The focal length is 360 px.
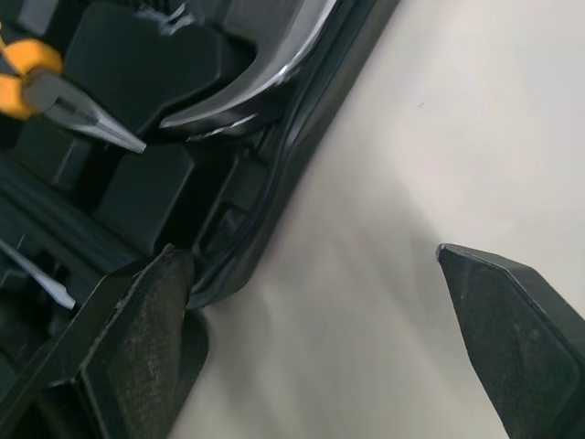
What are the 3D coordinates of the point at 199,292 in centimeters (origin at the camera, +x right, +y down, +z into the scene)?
(-3.0, 2.4, 12.1)

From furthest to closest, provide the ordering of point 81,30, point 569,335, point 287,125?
1. point 81,30
2. point 287,125
3. point 569,335

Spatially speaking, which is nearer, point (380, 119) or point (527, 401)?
point (527, 401)

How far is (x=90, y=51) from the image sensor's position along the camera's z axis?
5.76 inches

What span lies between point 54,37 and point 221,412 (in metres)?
0.180

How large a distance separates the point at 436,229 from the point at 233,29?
9.7 centimetres

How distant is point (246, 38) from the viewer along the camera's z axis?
0.392ft

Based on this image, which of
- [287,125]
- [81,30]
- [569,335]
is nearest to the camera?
[569,335]

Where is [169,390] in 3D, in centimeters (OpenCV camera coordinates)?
(-2.5, 3.5, 7.4)

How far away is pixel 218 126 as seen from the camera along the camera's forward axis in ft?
0.402

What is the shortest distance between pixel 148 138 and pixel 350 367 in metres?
0.110

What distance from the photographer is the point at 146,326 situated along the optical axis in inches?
2.65

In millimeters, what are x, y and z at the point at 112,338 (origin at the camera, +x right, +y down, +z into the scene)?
(-29, 19, 58)

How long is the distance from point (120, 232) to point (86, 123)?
0.049 m

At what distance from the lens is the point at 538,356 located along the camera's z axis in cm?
6.1

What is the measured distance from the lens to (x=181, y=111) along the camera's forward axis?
0.407ft

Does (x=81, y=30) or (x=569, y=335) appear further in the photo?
(x=81, y=30)

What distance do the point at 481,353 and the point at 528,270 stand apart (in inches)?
0.85

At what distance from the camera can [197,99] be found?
12.4 cm

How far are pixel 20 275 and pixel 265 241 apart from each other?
11.8cm

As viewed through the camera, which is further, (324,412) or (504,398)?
(324,412)

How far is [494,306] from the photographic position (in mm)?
73

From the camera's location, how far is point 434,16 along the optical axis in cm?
12.4
